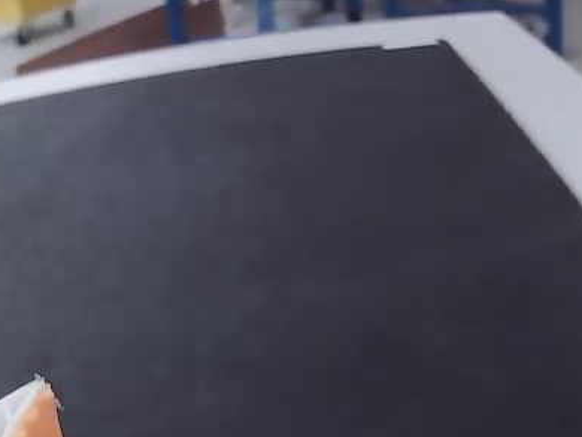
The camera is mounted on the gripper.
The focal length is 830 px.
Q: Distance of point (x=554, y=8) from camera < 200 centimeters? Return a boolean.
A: false
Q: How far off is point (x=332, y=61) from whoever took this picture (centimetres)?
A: 93.4 centimeters
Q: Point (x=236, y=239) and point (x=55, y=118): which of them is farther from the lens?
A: point (x=55, y=118)
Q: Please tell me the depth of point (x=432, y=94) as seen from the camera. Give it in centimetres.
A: 79.5 centimeters
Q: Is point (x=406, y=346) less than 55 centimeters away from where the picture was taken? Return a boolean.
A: true
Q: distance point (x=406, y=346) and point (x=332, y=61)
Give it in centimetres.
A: 55.6 centimeters
